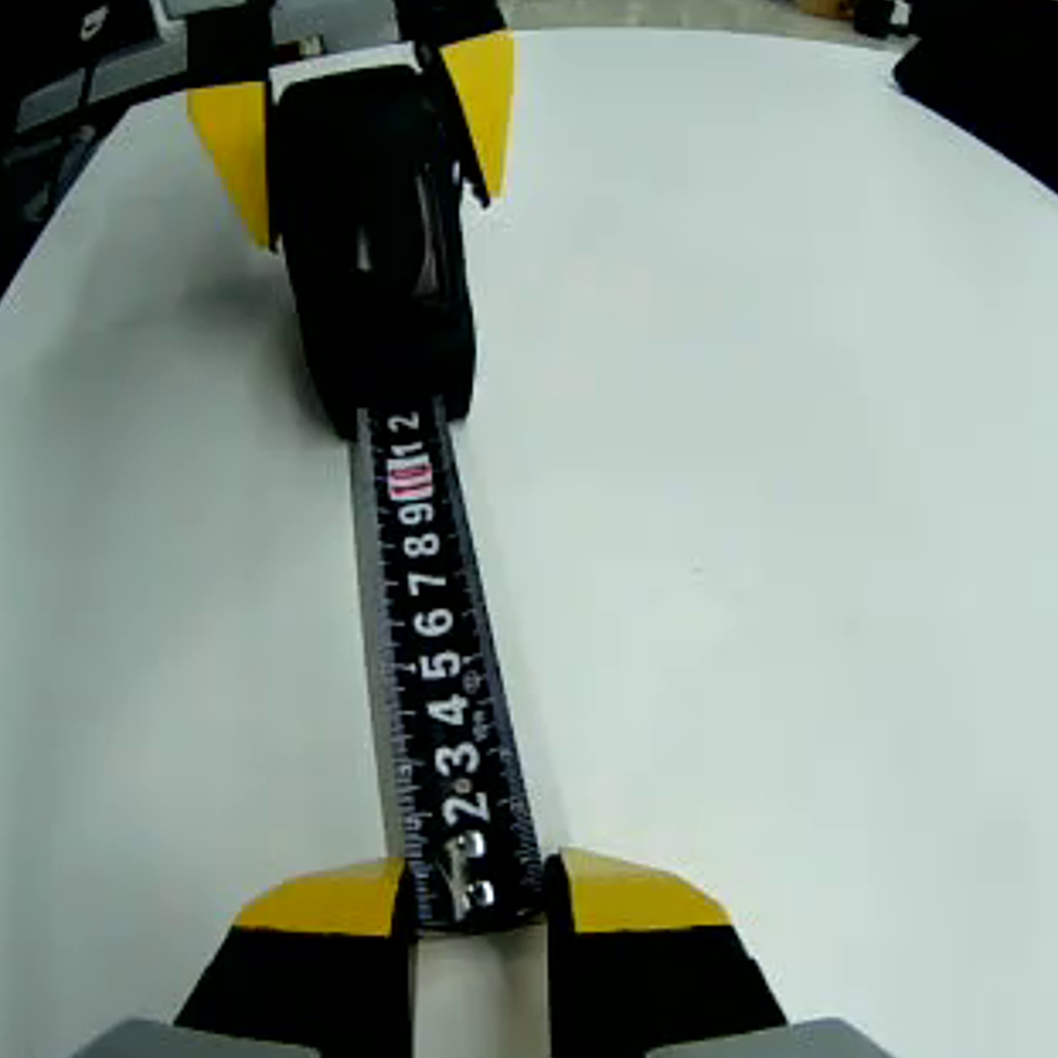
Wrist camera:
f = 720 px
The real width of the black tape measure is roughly 2.5 cm.
